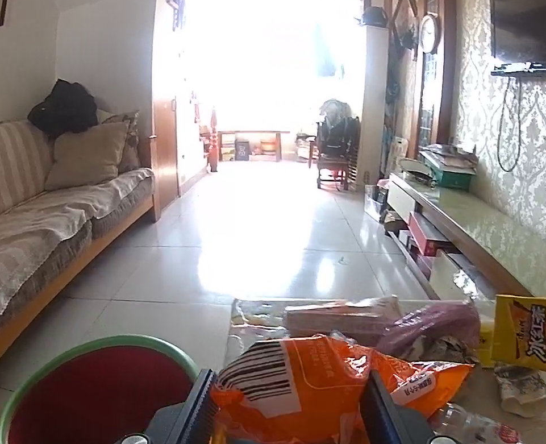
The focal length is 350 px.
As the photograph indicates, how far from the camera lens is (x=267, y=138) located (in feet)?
16.09

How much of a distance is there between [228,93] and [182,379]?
4.48 metres

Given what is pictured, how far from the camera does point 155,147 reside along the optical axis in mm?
2283

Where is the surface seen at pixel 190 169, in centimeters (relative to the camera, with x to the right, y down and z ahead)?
(-79.5, -52.8, 330.2)

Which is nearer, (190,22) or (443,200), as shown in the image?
(443,200)

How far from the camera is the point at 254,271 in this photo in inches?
64.43

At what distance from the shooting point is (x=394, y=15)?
290.9cm

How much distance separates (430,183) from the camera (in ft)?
5.94

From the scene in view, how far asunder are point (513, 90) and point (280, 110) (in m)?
3.49

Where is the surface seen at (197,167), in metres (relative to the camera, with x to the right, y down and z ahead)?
(-0.779, -0.577, 3.564)

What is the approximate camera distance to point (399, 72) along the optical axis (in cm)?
288.2

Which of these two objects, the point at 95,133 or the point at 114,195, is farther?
the point at 95,133

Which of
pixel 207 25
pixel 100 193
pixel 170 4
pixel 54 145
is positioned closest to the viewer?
pixel 100 193

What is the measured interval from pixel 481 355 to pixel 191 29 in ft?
11.38

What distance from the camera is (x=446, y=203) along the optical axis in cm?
141.9

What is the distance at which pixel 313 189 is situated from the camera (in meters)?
3.29

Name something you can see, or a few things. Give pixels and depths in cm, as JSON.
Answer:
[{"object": "orange snack bag", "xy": [290, 399], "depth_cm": 9.9}]

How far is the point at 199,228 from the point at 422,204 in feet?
4.42
